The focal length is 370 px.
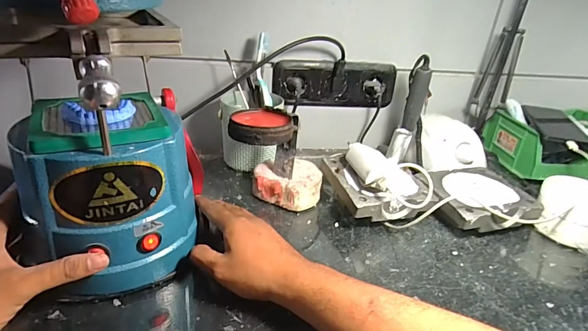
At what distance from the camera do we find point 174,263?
38.3 centimetres

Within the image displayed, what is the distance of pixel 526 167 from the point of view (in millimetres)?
632

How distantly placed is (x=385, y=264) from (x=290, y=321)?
13.9 centimetres

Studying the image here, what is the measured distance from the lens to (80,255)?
1.035 ft

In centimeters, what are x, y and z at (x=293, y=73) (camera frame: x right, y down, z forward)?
(0.0, -16.0, 65.0)

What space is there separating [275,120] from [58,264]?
258 millimetres

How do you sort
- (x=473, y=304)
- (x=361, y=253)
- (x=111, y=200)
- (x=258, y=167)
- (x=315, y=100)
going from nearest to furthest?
(x=111, y=200), (x=473, y=304), (x=361, y=253), (x=258, y=167), (x=315, y=100)

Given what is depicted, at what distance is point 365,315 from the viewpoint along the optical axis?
0.961ft

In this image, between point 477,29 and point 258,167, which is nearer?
point 258,167

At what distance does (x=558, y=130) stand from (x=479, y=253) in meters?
0.36

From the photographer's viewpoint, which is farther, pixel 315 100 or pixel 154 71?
pixel 315 100

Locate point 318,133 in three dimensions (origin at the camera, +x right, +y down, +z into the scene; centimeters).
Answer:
(5.2, -6.9, 79.7)

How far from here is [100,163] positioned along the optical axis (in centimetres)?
30.4

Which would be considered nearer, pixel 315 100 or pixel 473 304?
pixel 473 304

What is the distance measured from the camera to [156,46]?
0.962 ft

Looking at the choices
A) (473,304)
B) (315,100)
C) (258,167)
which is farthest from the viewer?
(315,100)

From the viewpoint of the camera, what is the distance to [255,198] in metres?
0.53

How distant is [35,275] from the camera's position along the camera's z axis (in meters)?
0.29

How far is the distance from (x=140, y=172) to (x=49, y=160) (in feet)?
0.23

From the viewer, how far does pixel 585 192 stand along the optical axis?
462mm

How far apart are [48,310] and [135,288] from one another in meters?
0.07

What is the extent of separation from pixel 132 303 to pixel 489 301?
1.179 ft

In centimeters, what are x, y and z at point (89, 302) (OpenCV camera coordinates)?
(-19.1, 12.8, 34.8)
